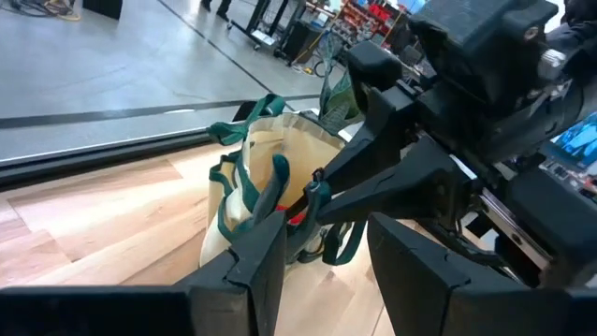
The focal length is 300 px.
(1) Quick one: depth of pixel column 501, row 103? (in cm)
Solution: Somewhere near 14.5 cm.
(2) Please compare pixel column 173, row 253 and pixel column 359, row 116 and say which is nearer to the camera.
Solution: Pixel column 173, row 253 is closer to the camera.
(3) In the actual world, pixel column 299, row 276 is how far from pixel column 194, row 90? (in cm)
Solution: approx 225.2 cm
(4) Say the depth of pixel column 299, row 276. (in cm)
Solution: About 37.4 cm from the camera.
